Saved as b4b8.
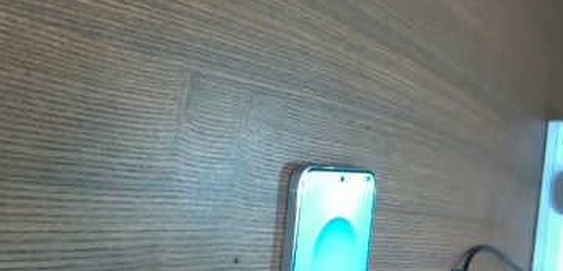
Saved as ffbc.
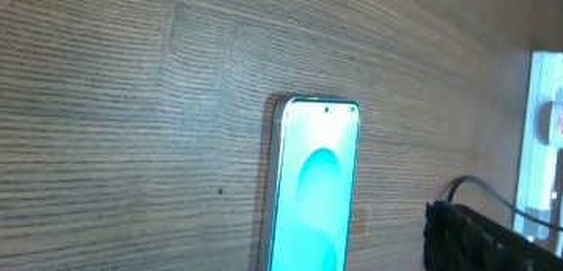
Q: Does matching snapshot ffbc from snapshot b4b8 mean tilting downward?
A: yes
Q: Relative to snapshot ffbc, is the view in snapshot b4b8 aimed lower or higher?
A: higher
